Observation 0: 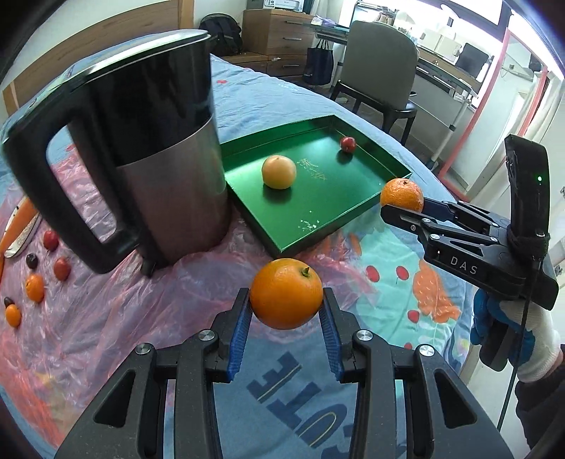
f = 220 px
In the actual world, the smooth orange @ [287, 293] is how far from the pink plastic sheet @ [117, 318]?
~22.4 cm
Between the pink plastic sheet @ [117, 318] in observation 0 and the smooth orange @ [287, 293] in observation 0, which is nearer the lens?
The smooth orange
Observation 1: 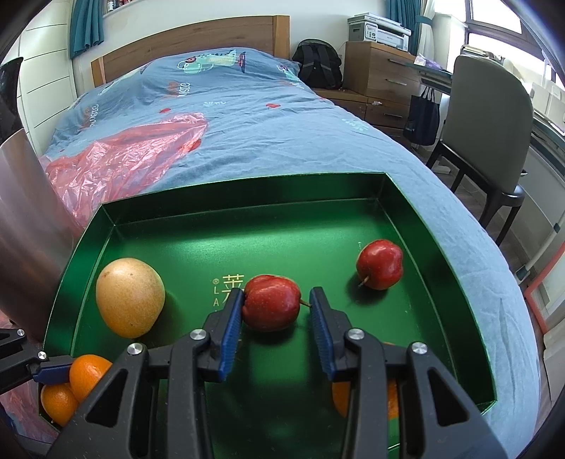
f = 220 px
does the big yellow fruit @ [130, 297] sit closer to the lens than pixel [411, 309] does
Yes
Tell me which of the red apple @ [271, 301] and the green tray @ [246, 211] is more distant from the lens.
The green tray
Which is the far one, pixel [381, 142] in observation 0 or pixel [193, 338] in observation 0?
Pixel [381, 142] in observation 0
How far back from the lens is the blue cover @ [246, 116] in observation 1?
~41.6 cm
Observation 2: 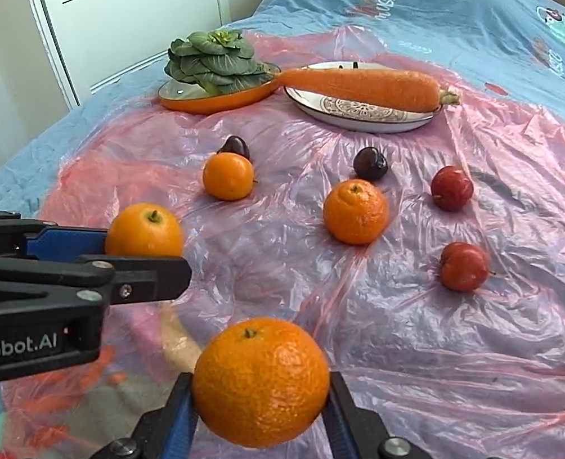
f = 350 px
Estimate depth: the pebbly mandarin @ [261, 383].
~8.8 cm
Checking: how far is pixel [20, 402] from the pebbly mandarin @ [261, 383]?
~19.0 cm
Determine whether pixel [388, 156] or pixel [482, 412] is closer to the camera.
Pixel [482, 412]
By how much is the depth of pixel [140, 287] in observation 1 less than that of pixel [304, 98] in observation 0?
41.4 cm
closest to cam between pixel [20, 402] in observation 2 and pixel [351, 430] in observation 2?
Pixel [351, 430] in observation 2
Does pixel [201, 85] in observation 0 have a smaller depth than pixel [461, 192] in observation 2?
Yes
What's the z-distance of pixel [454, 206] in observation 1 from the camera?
~20.2 cm
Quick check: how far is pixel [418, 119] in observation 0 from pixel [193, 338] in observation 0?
~181.8 cm
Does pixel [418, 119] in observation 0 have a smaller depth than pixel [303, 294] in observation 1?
No
